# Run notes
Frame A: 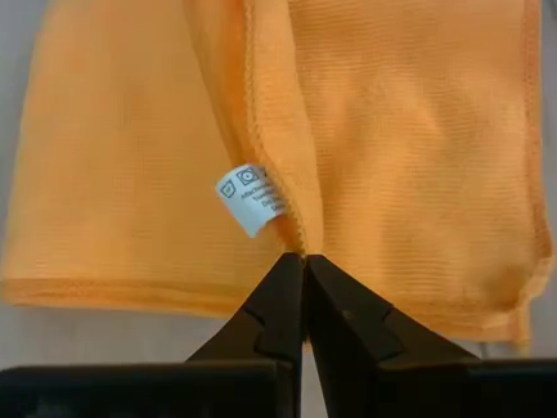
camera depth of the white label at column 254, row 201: 0.122 meters
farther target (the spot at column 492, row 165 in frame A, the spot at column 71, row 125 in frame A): the spot at column 71, row 125 in frame A
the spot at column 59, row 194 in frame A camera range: 0.181 meters
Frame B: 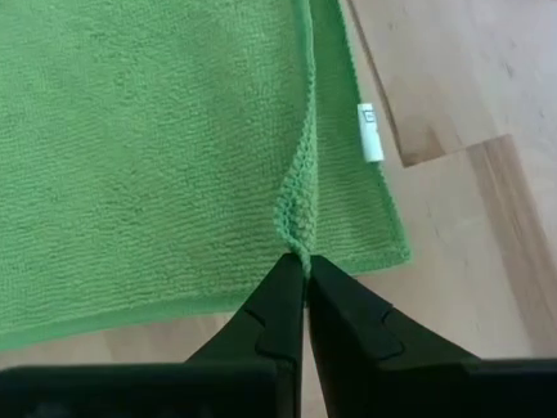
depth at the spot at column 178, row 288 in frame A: 0.167 meters
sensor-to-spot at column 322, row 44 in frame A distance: 0.176 meters
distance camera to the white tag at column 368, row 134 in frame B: 0.160 meters
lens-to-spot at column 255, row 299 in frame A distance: 0.078 meters
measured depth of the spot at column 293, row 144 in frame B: 0.159 meters
